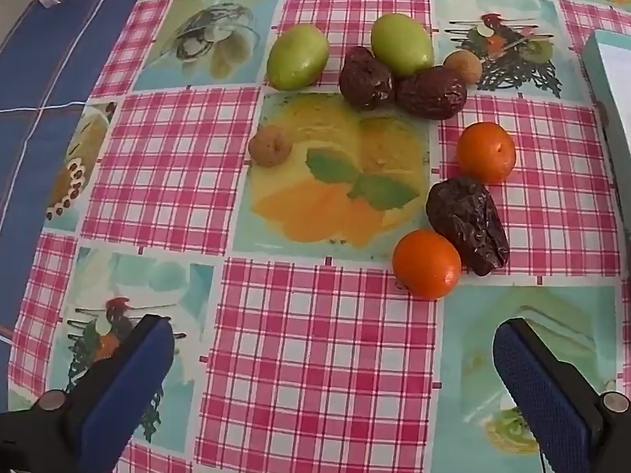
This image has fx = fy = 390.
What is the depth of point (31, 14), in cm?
37.8
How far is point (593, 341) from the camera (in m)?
0.172
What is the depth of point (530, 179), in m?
0.214
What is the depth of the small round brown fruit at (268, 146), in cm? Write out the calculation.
Physical size ~ 2.5 cm
Opposite edges: (252, 159), (285, 134)
Size in the image = sqrt((285 - 252)**2 + (159 - 134)**2) = 41 px
Distance = focal length * physical size / size in the image = 390 * 2.5 / 41 = 23.8 cm
